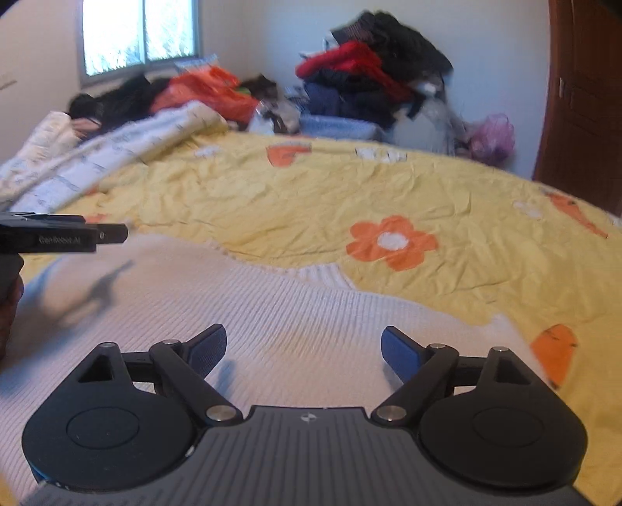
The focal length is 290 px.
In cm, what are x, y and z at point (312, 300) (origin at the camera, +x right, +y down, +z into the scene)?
(0.4, 3.1, 22.4)

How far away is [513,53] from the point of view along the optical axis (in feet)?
3.983

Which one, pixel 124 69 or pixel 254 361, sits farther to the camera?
pixel 124 69

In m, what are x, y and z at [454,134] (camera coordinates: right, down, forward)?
(0.909, -0.777, 1.510)

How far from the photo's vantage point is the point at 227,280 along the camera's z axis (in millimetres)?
241

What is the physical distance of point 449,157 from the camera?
0.543 metres

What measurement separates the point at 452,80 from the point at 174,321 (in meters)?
2.252

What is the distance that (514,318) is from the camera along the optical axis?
0.200 m

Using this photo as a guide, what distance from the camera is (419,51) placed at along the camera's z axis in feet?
4.655

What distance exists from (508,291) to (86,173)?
70.3cm

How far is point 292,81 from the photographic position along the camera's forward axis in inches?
88.65

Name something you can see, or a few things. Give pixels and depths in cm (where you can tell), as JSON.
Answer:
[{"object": "yellow bedspread", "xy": [311, 202], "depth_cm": 37.3}, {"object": "white ribbed knit garment", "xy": [218, 318]}, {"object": "bright window", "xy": [140, 35]}]

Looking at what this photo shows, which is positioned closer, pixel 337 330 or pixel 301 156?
pixel 337 330

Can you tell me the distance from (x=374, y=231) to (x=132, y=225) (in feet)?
1.016

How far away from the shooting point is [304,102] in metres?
1.469

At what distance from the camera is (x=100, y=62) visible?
1.302 m

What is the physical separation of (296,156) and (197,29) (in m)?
2.412

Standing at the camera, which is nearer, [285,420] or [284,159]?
[285,420]
